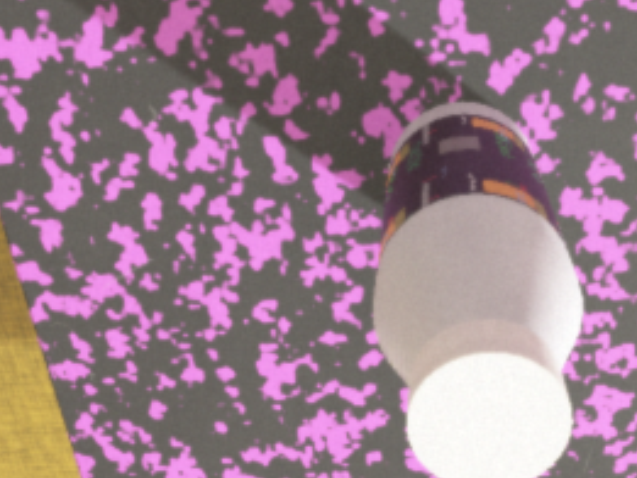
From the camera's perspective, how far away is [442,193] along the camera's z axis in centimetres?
20.5

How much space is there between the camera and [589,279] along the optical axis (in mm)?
296

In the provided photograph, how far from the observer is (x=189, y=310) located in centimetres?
31.8

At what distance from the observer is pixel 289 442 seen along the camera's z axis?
335 mm

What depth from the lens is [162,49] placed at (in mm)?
284

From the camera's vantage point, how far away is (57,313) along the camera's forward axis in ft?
1.06

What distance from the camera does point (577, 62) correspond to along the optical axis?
270mm

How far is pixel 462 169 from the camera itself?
21.7 cm
